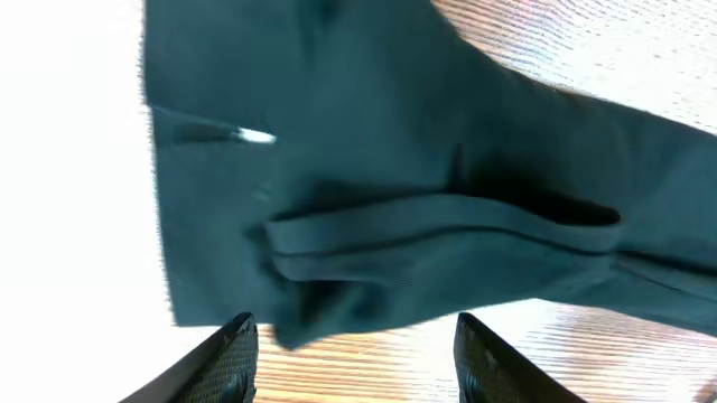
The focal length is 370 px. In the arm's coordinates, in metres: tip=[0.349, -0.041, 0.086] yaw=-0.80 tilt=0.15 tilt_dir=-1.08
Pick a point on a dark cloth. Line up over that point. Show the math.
Dark cloth: at (426, 202)
Where the gripper would land: (331, 182)
Error right in the picture ≈ 0.047 m
Error up in the picture ≈ -0.012 m
Picture right, in the arm's axes = (cos(yaw), sin(yaw)) = (cos(-0.80), sin(-0.80)) = (0.697, -0.717)
Picture up, in the arm's axes = (-sin(yaw), cos(yaw)) = (0.717, 0.697)
Move = error right * picture right + error up * picture up = 0.047 * (0.697, -0.717) + (-0.012) * (0.717, 0.697) = (0.024, -0.042) m
New position = tip + move = (0.349, -0.041) + (0.024, -0.042) = (0.373, -0.083) m
Distance to move = sqrt(0.024^2 + (-0.042)^2) = 0.048 m
Lined up before the move (within 0.02 m)? 0.048 >= 0.02, so no
